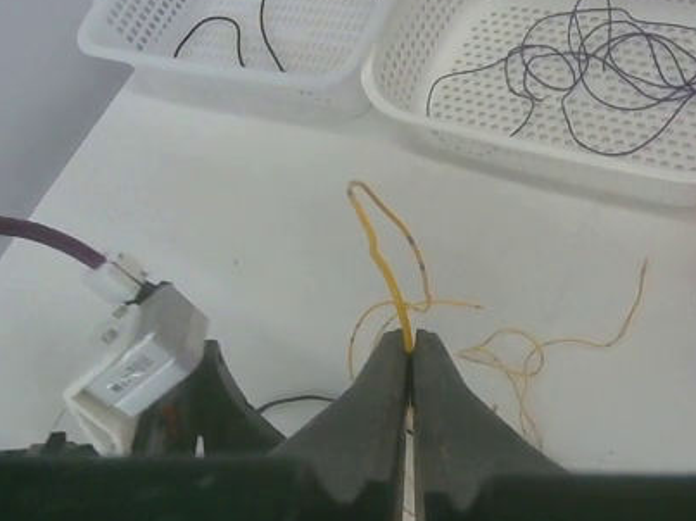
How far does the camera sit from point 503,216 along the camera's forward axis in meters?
0.583

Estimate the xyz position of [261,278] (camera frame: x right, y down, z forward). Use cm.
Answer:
(-8.1, 1.7, 65.1)

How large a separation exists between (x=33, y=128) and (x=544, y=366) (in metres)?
0.669

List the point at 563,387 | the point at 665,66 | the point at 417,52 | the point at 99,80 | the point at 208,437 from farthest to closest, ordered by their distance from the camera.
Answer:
the point at 99,80
the point at 417,52
the point at 665,66
the point at 563,387
the point at 208,437

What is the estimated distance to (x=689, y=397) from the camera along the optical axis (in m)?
0.465

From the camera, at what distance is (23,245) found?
796 mm

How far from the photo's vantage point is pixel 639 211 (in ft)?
1.762

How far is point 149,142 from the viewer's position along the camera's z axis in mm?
791

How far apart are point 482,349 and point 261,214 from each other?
26.9cm

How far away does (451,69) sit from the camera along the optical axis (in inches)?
26.21

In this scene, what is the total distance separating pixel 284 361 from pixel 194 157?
0.273m

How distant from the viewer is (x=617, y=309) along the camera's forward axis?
1.679ft

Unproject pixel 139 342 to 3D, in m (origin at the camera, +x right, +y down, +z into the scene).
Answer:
(-0.077, 0.031, 0.258)

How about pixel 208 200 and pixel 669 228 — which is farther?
pixel 208 200

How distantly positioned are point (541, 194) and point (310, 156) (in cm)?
24.2

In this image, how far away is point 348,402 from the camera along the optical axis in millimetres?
101

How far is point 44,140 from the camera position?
2.818 ft

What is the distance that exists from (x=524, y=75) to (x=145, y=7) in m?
0.448

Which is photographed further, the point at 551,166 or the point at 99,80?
the point at 99,80

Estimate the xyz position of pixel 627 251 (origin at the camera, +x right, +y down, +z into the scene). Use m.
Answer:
(0.227, -0.008, 0.528)

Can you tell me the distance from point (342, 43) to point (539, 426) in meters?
0.457

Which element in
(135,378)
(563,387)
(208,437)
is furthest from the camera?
(563,387)

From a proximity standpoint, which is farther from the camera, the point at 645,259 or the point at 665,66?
the point at 665,66
